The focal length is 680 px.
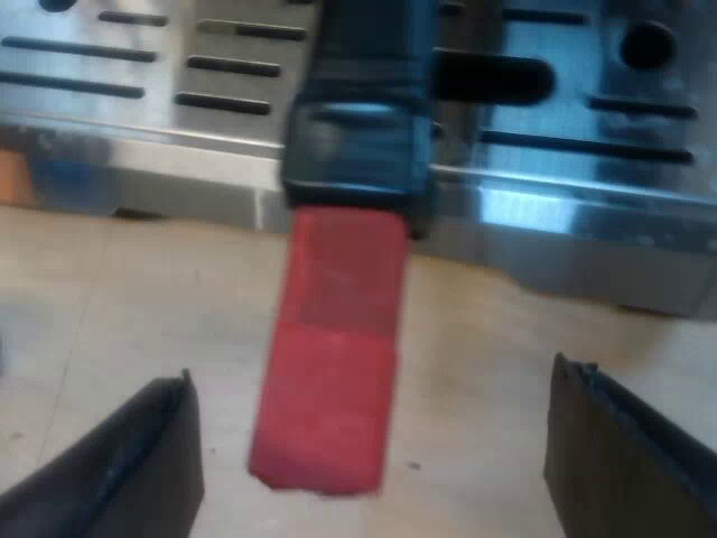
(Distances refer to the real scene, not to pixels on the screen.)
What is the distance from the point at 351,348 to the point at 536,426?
161 mm

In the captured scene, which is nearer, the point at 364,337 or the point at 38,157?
the point at 364,337

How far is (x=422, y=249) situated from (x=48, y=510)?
0.604 feet

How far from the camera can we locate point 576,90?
23.4cm

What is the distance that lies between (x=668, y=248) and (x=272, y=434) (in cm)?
15.7

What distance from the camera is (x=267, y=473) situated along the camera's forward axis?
0.108 meters

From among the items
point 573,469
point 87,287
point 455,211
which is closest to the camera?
point 573,469

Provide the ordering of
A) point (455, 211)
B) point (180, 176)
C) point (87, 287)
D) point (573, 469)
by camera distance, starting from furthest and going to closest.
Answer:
1. point (87, 287)
2. point (180, 176)
3. point (455, 211)
4. point (573, 469)

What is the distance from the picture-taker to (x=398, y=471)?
0.836 ft

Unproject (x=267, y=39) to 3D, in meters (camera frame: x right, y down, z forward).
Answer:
(-0.038, -0.090, 0.258)

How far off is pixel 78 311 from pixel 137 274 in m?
0.029

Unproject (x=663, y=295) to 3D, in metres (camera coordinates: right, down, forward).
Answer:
(0.100, 0.005, 0.234)

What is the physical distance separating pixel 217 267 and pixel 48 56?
10.4 centimetres

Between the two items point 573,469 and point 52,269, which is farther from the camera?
point 52,269

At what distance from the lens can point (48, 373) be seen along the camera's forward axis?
0.287 metres

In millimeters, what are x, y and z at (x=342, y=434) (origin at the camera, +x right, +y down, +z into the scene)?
(-4, 24, 108)

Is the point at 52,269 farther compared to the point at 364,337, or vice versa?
the point at 52,269

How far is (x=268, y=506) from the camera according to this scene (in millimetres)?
258

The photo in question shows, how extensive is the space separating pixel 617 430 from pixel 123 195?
8.87 inches

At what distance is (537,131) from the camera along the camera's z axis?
23.0 cm

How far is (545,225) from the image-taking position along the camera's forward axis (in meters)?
0.223

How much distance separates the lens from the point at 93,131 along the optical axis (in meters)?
0.255

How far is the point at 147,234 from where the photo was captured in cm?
30.1
